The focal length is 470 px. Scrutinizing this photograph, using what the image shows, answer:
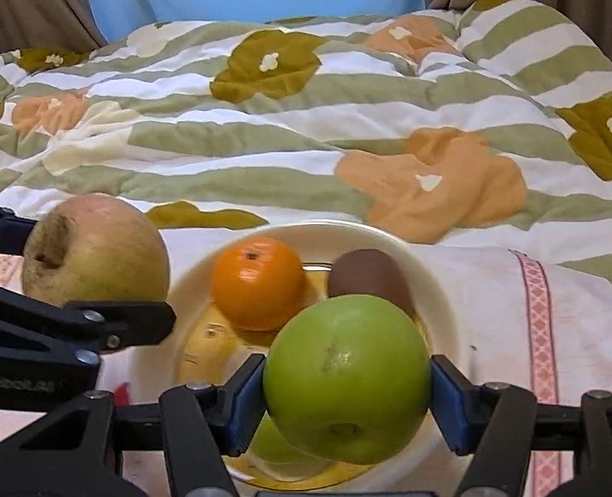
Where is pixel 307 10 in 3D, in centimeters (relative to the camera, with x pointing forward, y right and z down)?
(134.9, -0.6, -75.2)

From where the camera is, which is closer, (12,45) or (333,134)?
(333,134)

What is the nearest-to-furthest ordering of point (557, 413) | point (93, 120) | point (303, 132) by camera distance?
point (557, 413) → point (303, 132) → point (93, 120)

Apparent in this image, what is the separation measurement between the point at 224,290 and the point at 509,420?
0.755 feet

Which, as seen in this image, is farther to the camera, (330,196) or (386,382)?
(330,196)

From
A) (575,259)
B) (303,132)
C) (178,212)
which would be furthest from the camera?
(303,132)

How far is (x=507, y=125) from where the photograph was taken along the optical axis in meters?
0.678

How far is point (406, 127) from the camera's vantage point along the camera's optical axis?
2.430 ft

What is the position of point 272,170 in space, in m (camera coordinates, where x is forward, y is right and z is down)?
(0.716, -0.052, -0.120)

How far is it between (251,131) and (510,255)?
1.889 ft

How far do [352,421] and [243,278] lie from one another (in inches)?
7.09

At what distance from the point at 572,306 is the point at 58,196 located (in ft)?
2.910

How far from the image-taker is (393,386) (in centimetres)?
11.3

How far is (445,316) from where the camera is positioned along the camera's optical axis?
0.264 metres

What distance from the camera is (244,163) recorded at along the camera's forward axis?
749 millimetres

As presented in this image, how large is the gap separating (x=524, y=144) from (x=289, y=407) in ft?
2.170

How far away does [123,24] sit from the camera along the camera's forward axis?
4.834 feet

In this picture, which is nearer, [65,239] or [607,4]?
[65,239]

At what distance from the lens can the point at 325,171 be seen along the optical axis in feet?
2.305

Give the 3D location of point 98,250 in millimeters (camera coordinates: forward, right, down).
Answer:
(173, -82, 0)

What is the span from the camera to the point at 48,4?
128.0 cm

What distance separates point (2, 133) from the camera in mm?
969

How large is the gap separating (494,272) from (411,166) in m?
0.400
